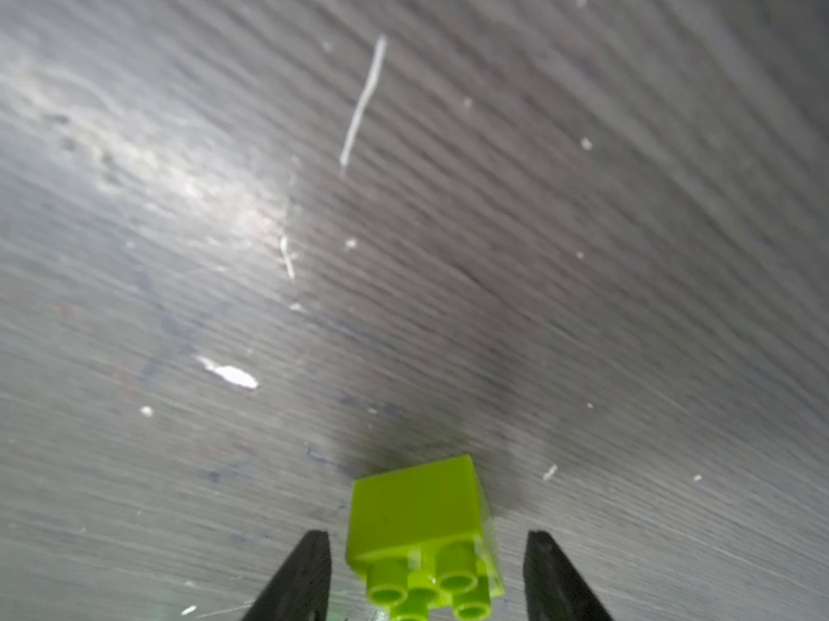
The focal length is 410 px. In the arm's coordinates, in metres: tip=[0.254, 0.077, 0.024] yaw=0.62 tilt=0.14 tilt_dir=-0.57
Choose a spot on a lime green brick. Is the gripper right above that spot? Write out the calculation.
Lime green brick: at (420, 548)
Where the gripper would land: (443, 550)
Error right in the picture ≈ -0.005 m
Error up in the picture ≈ 0.003 m
Picture right, in the arm's axes = (cos(yaw), sin(yaw)) = (cos(0.62), sin(0.62)) = (0.814, 0.581)
Picture up, in the arm's axes = (-sin(yaw), cos(yaw)) = (-0.581, 0.814)
Move = error right · picture right + error up · picture up = -0.005 · (0.814, 0.581) + 0.003 · (-0.581, 0.814) = (-0.006, 0.000) m
New position = tip + move = (0.254, 0.077) + (-0.006, 0.000) = (0.248, 0.077) m
Distance to move = √((-0.006)² + 0.000²) = 0.006 m
Lined up (within 0.02 m)? 0.006 < 0.02, so yes
